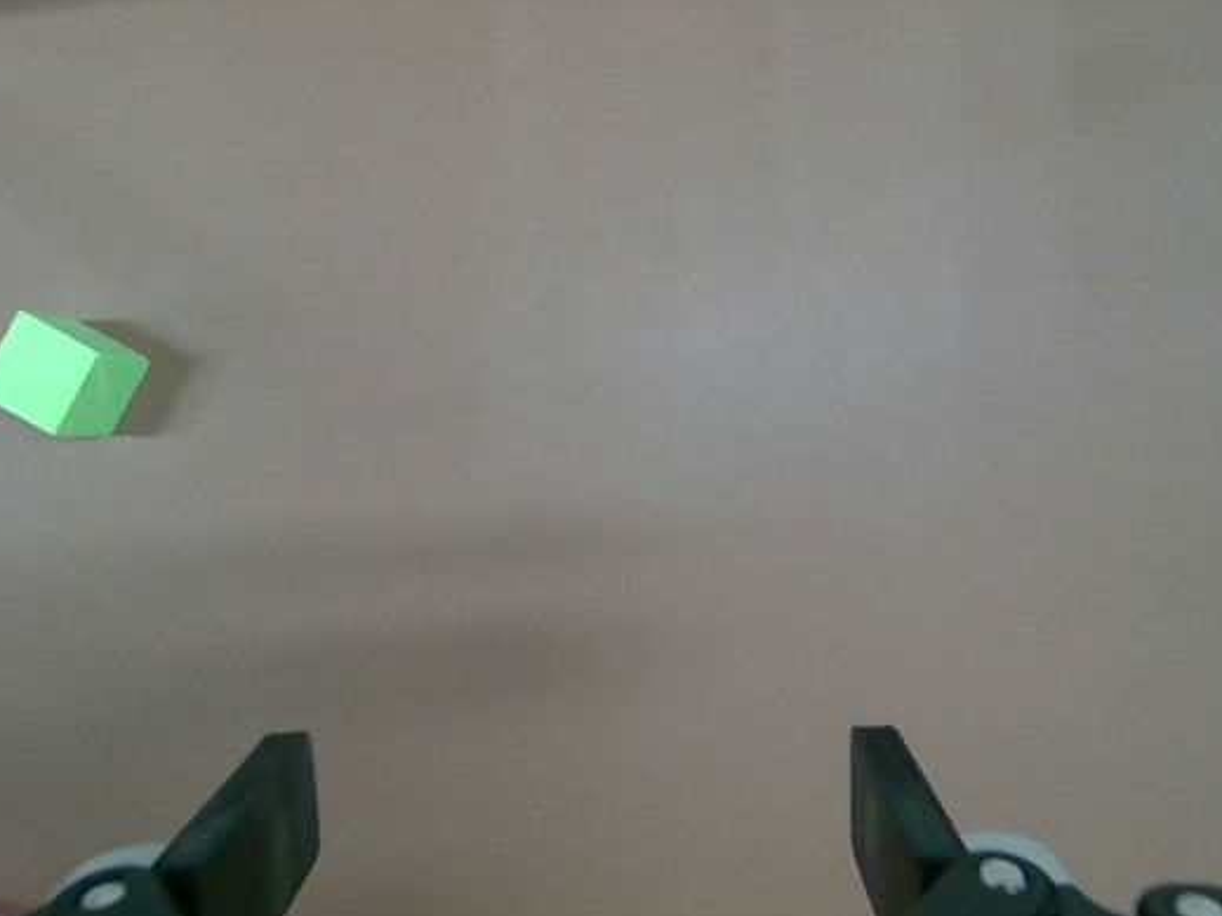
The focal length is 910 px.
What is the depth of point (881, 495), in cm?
64.1
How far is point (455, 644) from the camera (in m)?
0.637
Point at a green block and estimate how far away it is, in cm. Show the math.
Position in the image: (57, 375)
Edge pixels: (36, 424), (90, 327)
Apparent span = √((90 - 36)² + (424 - 327)²) = 111 px
Physical span ≈ 7.1 cm
Depth = focal length · physical span / apparent span = 910 · 7.1 / 111 = 58.2 cm
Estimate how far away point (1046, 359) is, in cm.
64.4
